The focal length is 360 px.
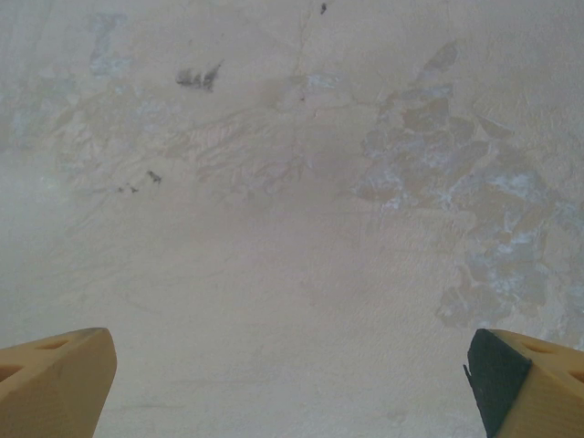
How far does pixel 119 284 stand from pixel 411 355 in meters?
0.181

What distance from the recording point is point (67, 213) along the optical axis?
0.242 m

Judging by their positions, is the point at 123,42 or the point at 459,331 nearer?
the point at 459,331

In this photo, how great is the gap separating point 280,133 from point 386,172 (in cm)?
7.1

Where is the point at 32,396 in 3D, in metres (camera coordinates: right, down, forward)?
(-0.048, 0.033, 0.066)

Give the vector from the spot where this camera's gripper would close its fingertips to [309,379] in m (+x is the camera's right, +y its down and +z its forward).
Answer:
(0.011, 0.057, 0.107)

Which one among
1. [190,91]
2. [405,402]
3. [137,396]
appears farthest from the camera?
[190,91]

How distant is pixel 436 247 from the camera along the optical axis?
0.205 metres

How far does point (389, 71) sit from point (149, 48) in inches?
6.75

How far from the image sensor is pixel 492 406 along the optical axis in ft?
0.277

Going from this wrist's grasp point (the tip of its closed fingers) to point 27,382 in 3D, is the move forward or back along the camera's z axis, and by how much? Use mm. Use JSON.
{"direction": "back", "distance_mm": 28}

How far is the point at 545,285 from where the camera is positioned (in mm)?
194

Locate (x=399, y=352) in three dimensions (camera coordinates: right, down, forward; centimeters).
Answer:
(6.0, 7.5, 19.7)

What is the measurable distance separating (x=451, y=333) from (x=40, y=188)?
281mm

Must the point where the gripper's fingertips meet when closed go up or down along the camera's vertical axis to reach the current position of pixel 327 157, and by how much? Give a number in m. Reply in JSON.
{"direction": "up", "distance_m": 0.071}

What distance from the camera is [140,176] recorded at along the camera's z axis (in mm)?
240

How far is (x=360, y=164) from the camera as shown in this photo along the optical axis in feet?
0.725

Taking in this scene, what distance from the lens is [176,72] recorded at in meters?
0.252

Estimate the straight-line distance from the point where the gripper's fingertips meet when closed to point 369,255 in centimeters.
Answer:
12.5

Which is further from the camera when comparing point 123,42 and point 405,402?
point 123,42

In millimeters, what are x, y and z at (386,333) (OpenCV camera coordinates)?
(54, 65, 200)

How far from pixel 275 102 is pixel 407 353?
6.80 inches

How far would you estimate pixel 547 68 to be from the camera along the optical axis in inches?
8.54

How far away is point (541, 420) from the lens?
0.069m

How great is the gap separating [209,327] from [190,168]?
0.334 ft

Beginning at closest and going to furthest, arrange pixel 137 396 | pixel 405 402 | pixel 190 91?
pixel 405 402 < pixel 137 396 < pixel 190 91
